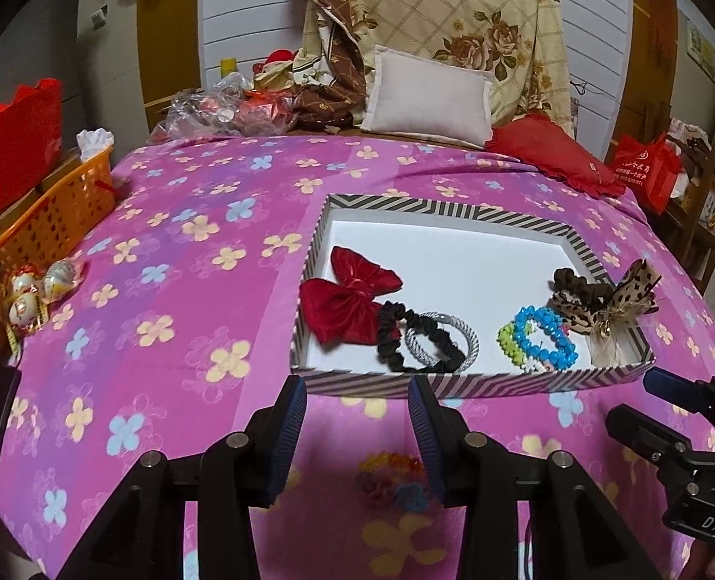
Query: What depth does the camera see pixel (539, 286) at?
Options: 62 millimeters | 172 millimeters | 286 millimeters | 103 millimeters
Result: 286 millimeters
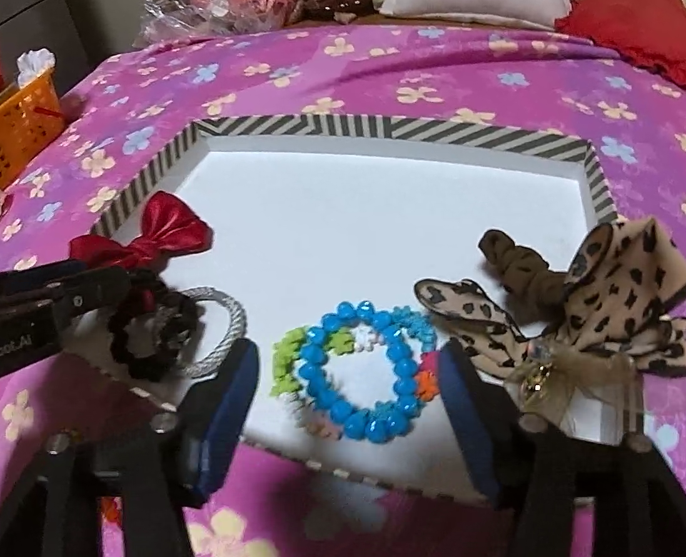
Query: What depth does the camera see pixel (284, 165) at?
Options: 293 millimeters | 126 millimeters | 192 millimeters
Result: 293 millimeters
